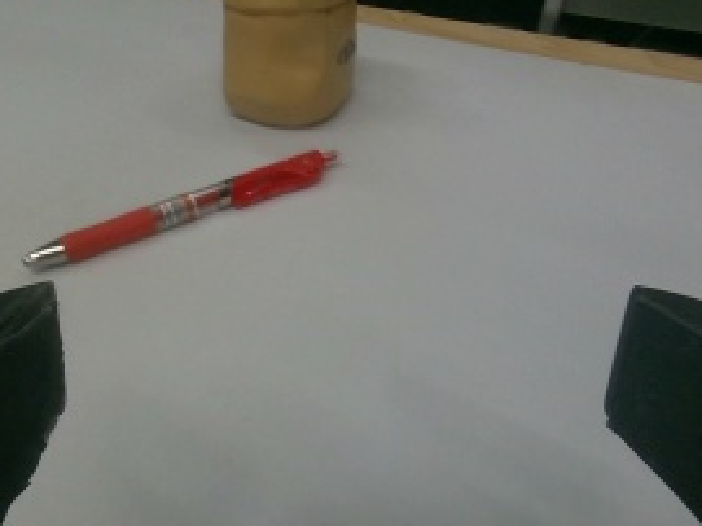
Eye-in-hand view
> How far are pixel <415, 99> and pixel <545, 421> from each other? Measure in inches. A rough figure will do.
9
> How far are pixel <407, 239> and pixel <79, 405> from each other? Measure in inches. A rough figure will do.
6
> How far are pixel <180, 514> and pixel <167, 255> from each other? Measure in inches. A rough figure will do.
4
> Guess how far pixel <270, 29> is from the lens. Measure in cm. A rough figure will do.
28
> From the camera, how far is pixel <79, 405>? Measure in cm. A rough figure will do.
17
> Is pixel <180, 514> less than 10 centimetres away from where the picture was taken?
No
